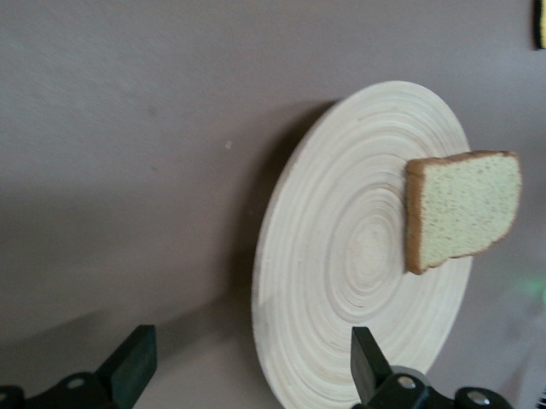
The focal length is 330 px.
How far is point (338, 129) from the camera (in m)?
0.226
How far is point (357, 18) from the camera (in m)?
0.271
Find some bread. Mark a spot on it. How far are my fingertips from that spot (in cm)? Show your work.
Where the fingertips would meet: at (255, 333), depth ≈ 16.4 cm
Bread: at (461, 196), depth ≈ 32.3 cm
Forward = object depth - fingertip depth = 32.3 - 16.4 = 15.9 cm
Right of the fingertips ≈ 19.3 cm
Down from the fingertips ≈ -7.4 cm
Distance = √(forward² + right² + down²) = √(15.9² + 19.3² + (-7.4)²) = 26.1 cm
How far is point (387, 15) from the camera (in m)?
0.293
